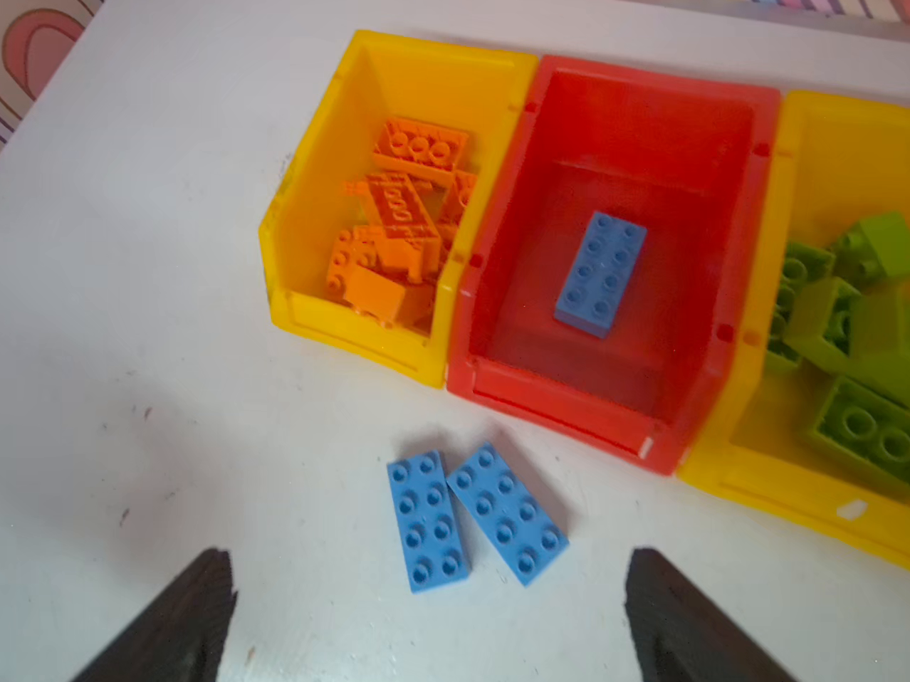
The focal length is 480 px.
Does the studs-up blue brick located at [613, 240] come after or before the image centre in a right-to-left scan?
Before
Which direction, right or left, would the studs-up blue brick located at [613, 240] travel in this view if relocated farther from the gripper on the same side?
Right
